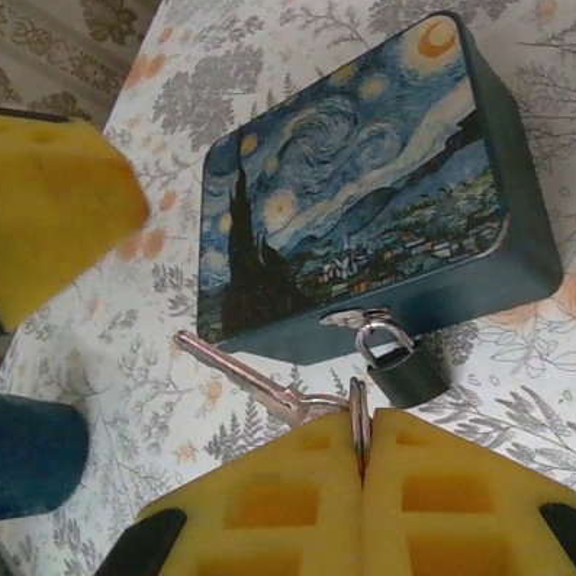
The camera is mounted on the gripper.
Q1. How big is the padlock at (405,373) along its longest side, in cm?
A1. 4.9 cm

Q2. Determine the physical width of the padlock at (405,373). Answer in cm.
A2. 3.0 cm

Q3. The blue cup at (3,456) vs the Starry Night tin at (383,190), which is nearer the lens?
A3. the Starry Night tin

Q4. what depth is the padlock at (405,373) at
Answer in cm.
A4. 27.0 cm

